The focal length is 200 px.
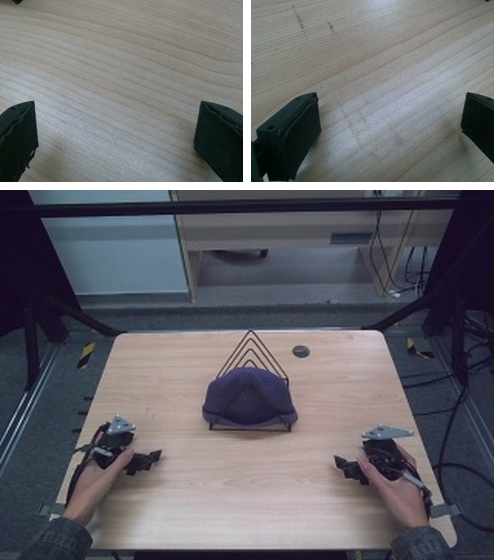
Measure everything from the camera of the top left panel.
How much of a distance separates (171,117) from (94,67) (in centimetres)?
5.7

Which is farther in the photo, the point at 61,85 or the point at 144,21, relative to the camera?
the point at 144,21

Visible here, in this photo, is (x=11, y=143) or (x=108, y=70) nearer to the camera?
(x=11, y=143)

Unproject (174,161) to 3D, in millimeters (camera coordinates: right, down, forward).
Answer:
(26, 36, 103)

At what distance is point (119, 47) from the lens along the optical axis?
139 mm

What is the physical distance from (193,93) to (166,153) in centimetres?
4.0

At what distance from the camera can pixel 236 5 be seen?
15.7 centimetres

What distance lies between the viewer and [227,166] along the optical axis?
0.242 feet

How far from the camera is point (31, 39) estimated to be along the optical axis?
0.470ft

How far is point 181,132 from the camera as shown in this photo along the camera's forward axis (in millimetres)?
110

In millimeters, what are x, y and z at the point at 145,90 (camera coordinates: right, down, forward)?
(14, 0, 123)

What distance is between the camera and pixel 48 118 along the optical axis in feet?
0.37

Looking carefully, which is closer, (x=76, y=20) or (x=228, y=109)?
(x=228, y=109)

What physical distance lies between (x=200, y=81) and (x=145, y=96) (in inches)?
1.36

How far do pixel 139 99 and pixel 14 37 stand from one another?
10.6 centimetres

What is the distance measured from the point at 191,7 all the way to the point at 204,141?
11.1 cm

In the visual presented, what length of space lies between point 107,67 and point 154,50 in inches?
1.35

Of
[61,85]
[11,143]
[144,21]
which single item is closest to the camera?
[11,143]

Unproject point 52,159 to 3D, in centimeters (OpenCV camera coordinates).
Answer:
(-3.7, 3.7, 10.2)

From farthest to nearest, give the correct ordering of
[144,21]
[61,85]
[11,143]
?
[144,21]
[61,85]
[11,143]

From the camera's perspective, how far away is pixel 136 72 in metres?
0.13

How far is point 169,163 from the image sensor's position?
10.2 cm

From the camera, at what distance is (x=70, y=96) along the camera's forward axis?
12.0cm
